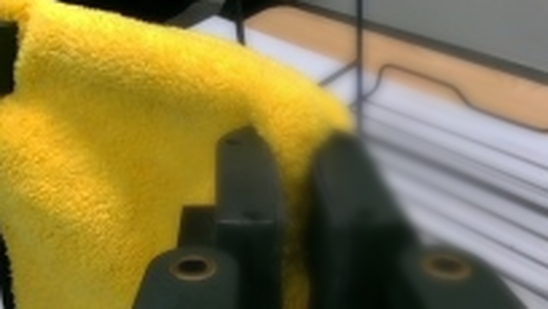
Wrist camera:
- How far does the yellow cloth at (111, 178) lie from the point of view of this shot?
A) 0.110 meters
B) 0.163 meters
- B) 0.163 meters
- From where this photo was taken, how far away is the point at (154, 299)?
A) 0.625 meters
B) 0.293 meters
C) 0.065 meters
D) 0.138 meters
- C) 0.065 meters
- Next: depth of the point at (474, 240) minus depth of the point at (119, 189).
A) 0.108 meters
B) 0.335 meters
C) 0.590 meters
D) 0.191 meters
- D) 0.191 meters
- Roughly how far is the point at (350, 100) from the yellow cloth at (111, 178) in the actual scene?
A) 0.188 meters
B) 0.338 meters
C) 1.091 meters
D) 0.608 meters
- B) 0.338 meters
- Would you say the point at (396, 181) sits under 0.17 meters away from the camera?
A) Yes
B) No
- B) No
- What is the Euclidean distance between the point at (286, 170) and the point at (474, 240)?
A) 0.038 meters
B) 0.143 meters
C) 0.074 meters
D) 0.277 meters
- D) 0.277 meters
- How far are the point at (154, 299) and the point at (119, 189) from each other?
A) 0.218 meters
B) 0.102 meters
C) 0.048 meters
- B) 0.102 meters
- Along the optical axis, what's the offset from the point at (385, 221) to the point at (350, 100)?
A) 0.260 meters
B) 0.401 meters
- B) 0.401 meters
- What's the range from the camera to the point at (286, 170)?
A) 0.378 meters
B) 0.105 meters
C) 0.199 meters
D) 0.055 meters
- B) 0.105 meters
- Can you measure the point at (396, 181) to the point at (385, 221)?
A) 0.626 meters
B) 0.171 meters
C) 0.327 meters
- C) 0.327 meters
